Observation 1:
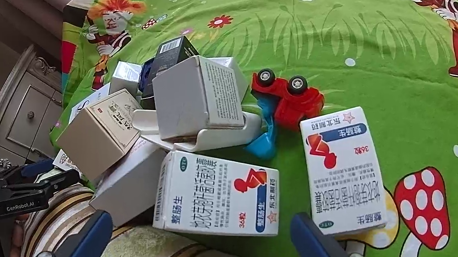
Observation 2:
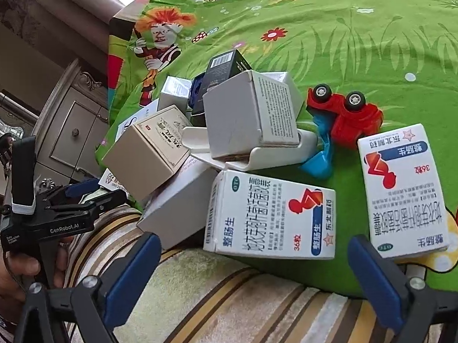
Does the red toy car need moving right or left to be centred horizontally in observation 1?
Left.

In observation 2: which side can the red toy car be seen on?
Right.

